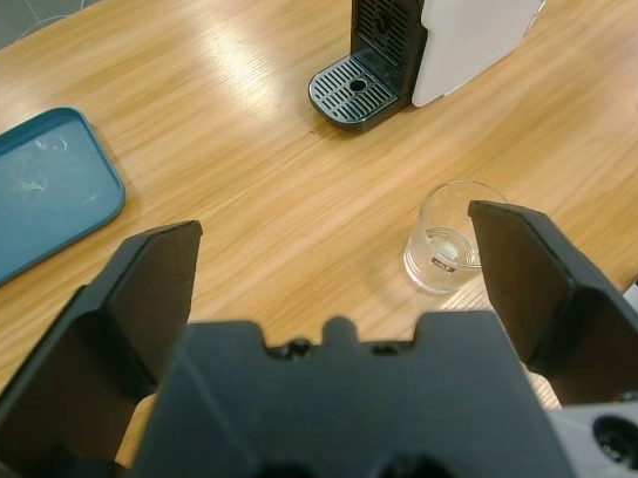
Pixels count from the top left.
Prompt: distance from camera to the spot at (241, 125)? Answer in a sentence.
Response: The spot at (241, 125) is at a depth of 40.1 cm.

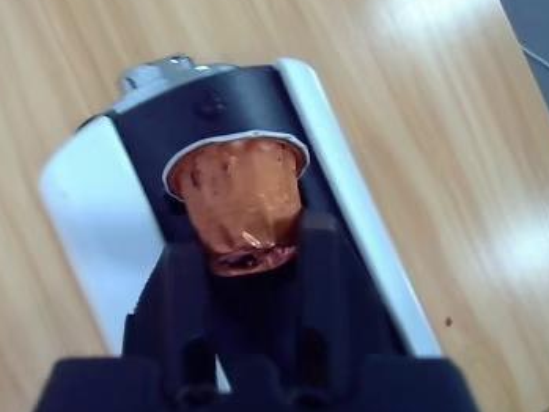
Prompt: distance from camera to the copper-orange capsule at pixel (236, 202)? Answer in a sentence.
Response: The copper-orange capsule at pixel (236, 202) is at a depth of 10.9 cm.

